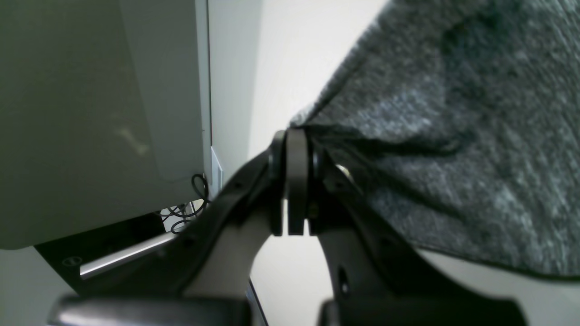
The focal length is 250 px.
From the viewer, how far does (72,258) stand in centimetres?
93.3

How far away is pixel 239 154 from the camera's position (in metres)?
0.35

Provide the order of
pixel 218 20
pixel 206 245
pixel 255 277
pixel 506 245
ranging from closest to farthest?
pixel 206 245 → pixel 506 245 → pixel 218 20 → pixel 255 277

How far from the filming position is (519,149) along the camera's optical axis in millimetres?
81

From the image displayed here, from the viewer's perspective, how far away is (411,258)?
5.8 centimetres

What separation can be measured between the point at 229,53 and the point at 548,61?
300mm

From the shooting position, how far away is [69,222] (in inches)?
20.12

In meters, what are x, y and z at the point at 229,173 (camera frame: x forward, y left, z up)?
(0.428, 0.113, -0.015)

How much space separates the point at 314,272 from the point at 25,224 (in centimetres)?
59.0

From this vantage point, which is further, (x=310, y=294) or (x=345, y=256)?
(x=310, y=294)

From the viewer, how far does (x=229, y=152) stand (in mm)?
393

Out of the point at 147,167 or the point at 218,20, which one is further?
the point at 147,167

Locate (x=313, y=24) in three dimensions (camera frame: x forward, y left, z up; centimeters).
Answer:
(15.5, -1.2, 8.9)

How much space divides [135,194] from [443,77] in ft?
2.06

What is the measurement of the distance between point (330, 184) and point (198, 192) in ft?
1.99

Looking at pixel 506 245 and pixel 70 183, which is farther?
pixel 70 183

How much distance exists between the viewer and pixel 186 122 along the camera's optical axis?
19.80 inches

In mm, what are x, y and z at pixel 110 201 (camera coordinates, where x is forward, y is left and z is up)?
(529, 400, -78)

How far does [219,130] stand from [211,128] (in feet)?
0.23

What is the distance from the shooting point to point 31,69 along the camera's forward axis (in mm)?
334

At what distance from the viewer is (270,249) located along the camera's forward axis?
0.33 meters

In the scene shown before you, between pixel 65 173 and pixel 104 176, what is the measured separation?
0.06 meters

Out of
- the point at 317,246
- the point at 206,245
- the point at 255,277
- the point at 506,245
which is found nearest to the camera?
the point at 206,245
